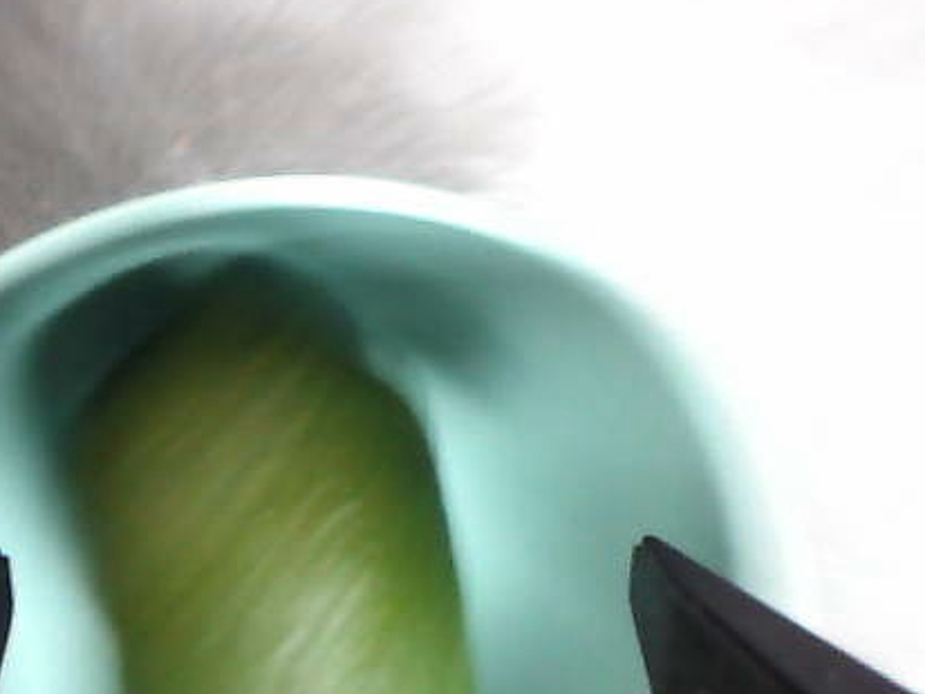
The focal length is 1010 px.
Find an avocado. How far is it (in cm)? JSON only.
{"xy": [276, 583], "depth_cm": 12.1}
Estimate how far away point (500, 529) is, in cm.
17.7
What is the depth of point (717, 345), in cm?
18.1
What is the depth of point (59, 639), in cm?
16.1
